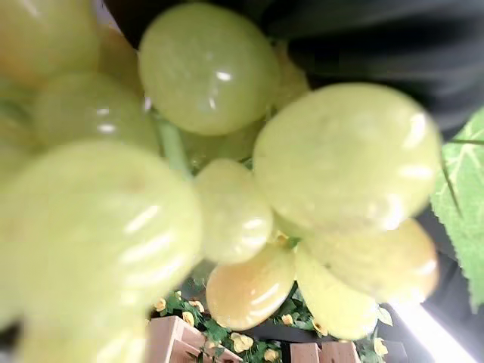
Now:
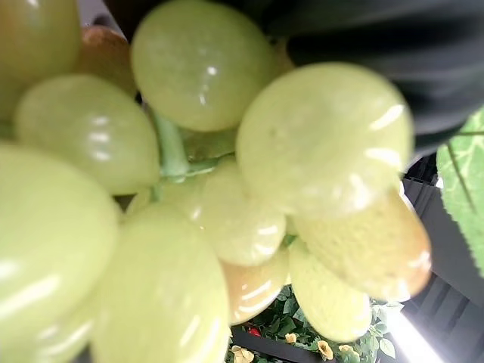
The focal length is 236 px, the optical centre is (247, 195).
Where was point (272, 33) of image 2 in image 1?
on the gripper
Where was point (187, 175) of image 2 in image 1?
moved
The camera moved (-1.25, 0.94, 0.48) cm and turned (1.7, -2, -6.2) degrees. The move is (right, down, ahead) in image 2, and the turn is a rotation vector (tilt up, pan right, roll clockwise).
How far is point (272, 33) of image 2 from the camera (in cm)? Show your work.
Match in image 1: it moves with the camera, so can't triangulate
Depth ≈ 7.2 cm
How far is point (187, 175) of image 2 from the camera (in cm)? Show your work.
Match in image 1: it moved, so can't triangulate
Depth ≈ 9.0 cm
